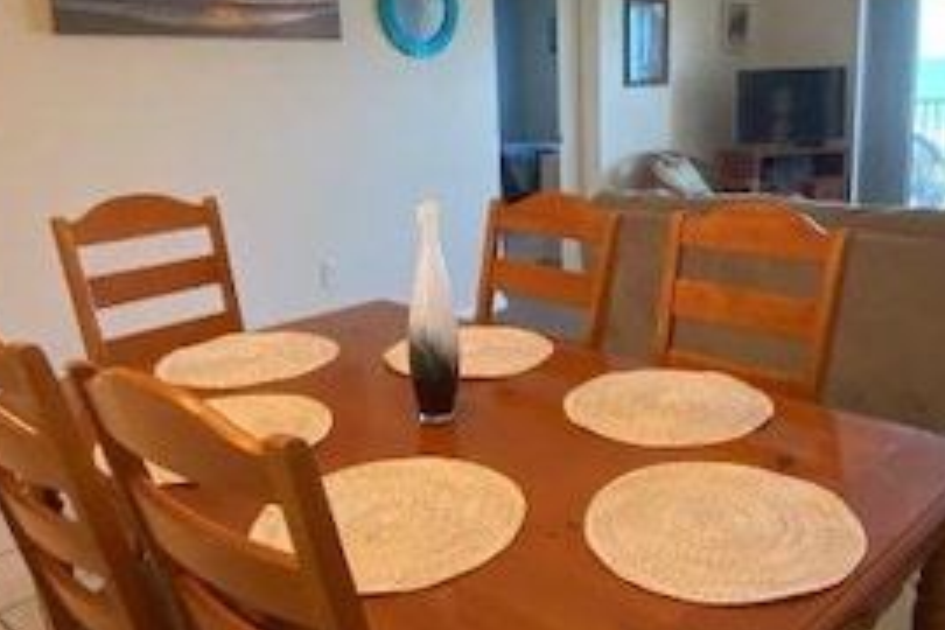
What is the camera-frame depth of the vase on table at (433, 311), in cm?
146.3
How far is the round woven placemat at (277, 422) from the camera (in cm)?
152.6
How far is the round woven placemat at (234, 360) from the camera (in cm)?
181.6
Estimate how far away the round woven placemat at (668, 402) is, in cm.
151.8
